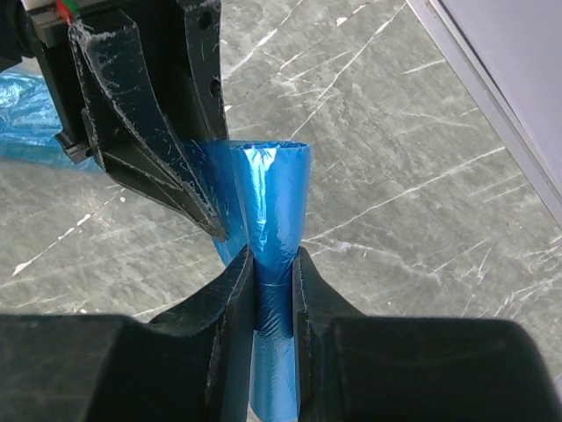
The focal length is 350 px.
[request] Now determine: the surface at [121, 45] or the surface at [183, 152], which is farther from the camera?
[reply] The surface at [183, 152], it's more distant.
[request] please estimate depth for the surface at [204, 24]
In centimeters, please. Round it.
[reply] Approximately 15cm.
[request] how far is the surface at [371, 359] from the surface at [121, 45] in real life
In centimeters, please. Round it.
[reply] About 14cm, straight-line.
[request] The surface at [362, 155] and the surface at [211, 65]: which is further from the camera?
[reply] The farther one is the surface at [362, 155].
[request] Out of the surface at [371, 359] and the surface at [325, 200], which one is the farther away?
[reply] The surface at [325, 200] lies farther out.
